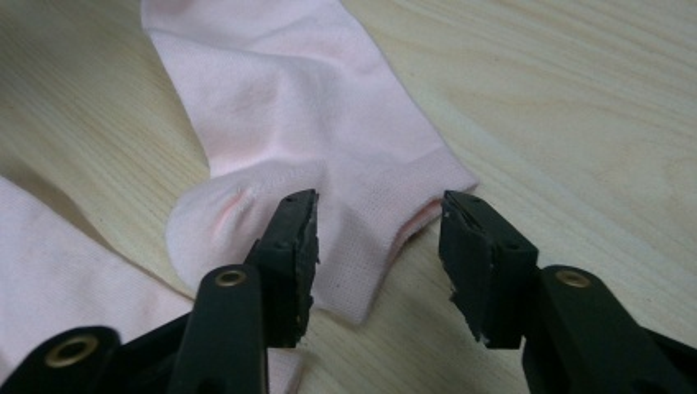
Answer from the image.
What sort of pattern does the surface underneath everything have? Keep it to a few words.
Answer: Light wood grain
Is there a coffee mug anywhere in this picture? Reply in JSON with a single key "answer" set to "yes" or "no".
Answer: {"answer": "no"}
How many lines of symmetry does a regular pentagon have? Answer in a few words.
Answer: Five lines
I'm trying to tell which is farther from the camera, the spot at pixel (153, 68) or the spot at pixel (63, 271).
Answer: the spot at pixel (153, 68)
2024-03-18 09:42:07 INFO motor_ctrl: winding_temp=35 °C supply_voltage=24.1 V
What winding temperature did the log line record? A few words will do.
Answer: 35 °C
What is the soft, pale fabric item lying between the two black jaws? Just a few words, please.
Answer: A sock
